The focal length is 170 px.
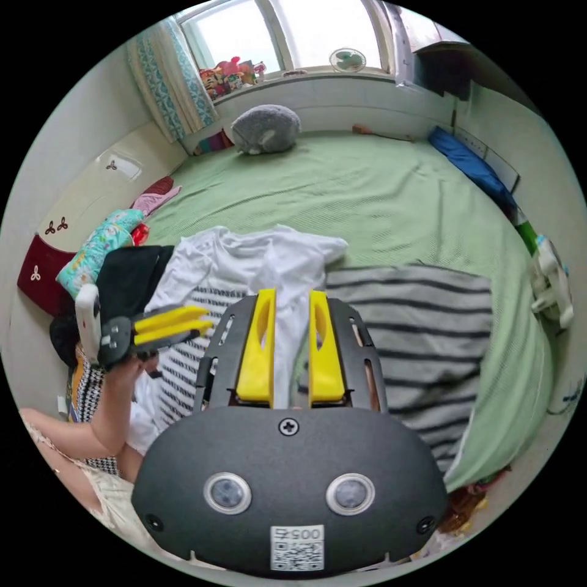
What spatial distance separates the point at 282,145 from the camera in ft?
2.487

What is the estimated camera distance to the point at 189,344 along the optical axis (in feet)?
1.156

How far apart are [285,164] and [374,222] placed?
1.930 ft

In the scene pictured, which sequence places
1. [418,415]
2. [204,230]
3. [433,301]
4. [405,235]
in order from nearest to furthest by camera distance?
1. [418,415]
2. [433,301]
3. [405,235]
4. [204,230]

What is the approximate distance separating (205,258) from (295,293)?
297mm

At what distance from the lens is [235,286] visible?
1.264ft

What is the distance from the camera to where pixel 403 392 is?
17.4 cm

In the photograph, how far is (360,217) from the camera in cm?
40.4

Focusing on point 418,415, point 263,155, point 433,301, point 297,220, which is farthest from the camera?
point 263,155

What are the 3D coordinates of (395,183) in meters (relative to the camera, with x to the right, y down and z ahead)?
(0.351, -0.400, 0.465)

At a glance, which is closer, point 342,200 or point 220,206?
point 342,200

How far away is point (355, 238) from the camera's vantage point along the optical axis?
0.375 meters

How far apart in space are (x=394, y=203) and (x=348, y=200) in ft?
0.473

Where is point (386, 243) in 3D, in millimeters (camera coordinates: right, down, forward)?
(208, -123, 351)

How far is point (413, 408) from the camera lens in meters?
0.164

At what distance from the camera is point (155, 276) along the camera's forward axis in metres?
0.441

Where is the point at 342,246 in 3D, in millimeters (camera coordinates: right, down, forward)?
(97, -106, 338)

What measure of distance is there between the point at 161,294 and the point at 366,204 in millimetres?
653

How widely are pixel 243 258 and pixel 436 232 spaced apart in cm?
51.6

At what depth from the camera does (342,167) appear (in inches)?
22.56

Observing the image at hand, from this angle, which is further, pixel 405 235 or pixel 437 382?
pixel 405 235

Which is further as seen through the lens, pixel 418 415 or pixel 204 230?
pixel 204 230

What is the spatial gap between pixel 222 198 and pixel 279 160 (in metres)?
0.387
